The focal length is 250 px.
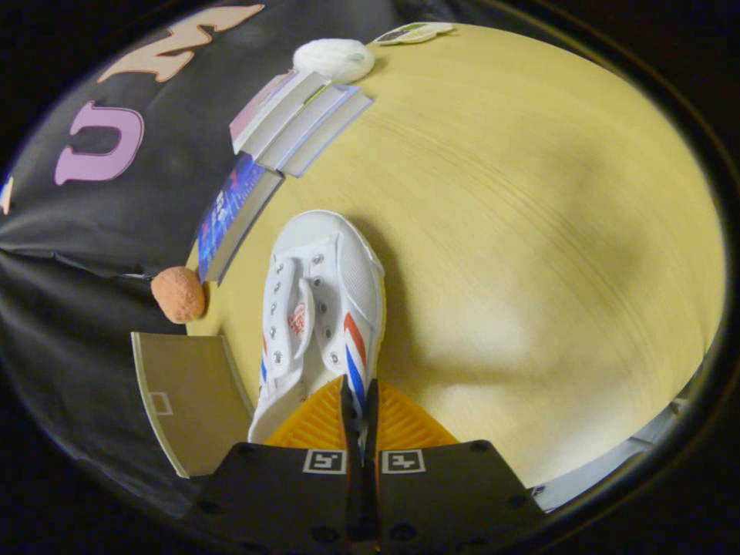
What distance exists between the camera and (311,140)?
0.282 metres

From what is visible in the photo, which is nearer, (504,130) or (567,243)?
(567,243)

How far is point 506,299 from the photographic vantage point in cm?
14.9

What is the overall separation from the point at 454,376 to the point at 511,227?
0.414 feet

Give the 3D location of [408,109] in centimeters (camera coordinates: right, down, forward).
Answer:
(4.6, -22.3, 22.8)

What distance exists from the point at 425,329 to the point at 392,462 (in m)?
0.127

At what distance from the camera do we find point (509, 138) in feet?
0.518

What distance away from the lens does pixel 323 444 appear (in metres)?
0.076

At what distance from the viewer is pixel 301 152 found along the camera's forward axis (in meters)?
0.291

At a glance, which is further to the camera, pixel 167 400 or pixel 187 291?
pixel 187 291

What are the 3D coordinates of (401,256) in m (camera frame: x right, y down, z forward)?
(0.025, -0.020, 0.204)

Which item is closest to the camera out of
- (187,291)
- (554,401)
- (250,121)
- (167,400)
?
(554,401)

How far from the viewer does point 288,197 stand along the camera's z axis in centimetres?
32.7

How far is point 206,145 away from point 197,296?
0.484 m

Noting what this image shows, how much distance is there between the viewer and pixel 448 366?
16.3 centimetres

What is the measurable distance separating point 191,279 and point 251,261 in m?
0.230

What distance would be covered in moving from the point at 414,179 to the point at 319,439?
0.226 m

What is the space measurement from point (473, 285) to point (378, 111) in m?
0.274

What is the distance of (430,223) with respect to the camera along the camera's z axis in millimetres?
192

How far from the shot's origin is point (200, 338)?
13.00 inches

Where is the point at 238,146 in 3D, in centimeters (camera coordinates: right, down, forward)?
(-17.1, -20.2, 25.9)

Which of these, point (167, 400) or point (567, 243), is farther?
point (167, 400)

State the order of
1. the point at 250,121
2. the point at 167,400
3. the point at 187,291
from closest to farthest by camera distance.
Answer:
the point at 167,400 < the point at 250,121 < the point at 187,291
